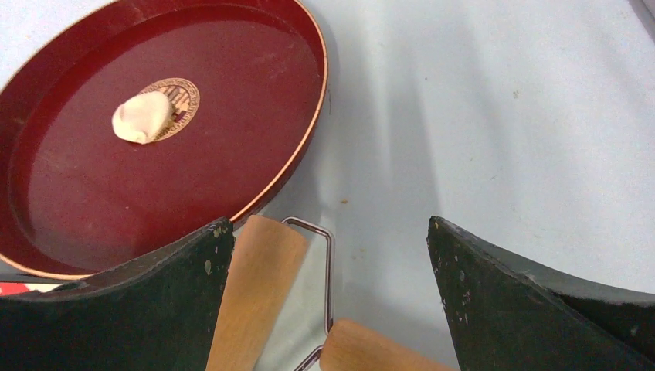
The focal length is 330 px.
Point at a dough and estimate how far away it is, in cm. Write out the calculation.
Location: (142, 116)
Edge pixels: (121, 137), (164, 94)
Size in pixels = √((164 - 121)² + (137 - 94)²) = 61 px
Real size ≈ 5.1 cm
Distance = focal length × real size / size in pixels = 330 × 5.1 / 61 = 27.6 cm
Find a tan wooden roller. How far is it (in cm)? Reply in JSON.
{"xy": [271, 246], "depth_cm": 17.9}
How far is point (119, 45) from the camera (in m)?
0.34
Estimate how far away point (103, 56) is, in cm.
33.8
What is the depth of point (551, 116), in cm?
22.9
